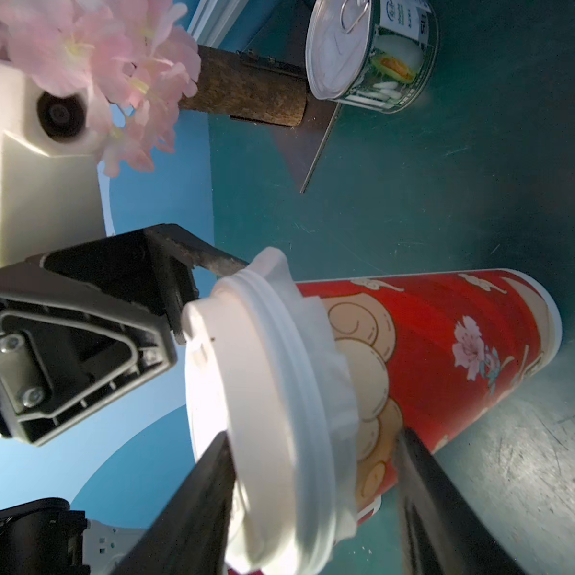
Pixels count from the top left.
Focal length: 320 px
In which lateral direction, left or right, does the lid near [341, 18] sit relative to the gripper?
right

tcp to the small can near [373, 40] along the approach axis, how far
17.7 centimeters

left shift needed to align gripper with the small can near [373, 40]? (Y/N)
N

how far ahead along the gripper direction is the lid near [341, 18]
20.8 centimeters

